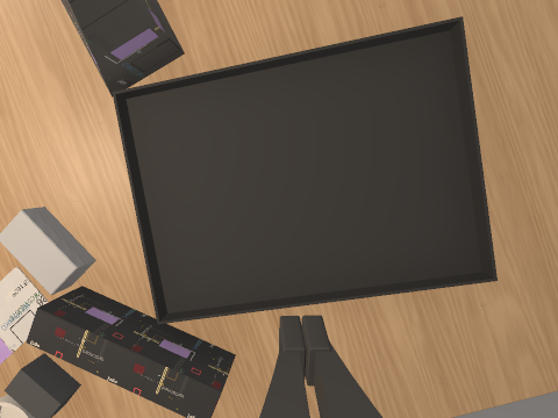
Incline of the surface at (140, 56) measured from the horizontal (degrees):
90
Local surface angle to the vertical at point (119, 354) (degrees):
89
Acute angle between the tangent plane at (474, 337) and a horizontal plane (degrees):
0
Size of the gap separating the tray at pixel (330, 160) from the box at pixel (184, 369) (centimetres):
0.7
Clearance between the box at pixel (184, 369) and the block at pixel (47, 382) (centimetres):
4.6
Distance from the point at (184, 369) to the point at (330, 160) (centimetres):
18.8
